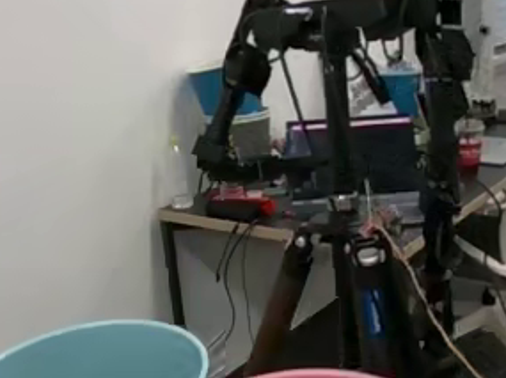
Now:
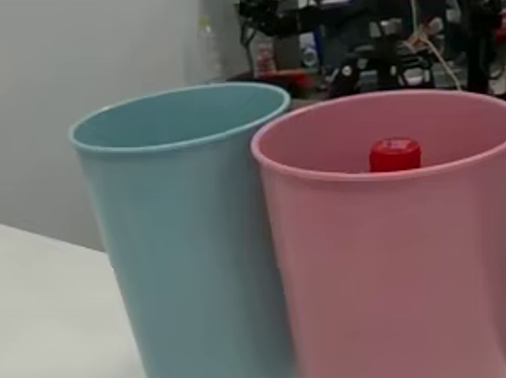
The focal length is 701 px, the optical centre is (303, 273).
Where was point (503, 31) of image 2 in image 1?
[472, 161]
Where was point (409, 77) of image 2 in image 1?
[363, 258]
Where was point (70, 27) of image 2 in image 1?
[32, 147]
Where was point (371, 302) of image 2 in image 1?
out of view
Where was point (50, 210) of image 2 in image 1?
out of view
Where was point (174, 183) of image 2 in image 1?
out of view
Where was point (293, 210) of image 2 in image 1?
out of view
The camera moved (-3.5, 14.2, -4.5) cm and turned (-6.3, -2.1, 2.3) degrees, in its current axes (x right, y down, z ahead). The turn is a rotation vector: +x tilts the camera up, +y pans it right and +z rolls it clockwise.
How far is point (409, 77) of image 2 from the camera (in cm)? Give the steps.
Match in image 1: (363, 258)
Lens distortion: small
With the camera's turn undone = (363, 258) rotated by (6.3, 2.1, -2.3) degrees = (387, 177)
Shift in y = 177 - 77 = 100 px
Pixels from centre = 177 - 273 = -96 px
Depth = (focal length × move down - pixels from centre × move ahead) / shift = (701 × 14.2 - (-96) × (-4.5)) / 100 = (9954.2 - 432) / 100 = 9522.2 / 100 = 95.2 cm
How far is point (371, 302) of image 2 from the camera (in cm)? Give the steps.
Match in image 1: out of view, so can't triangulate
Depth ≈ 39.4 cm
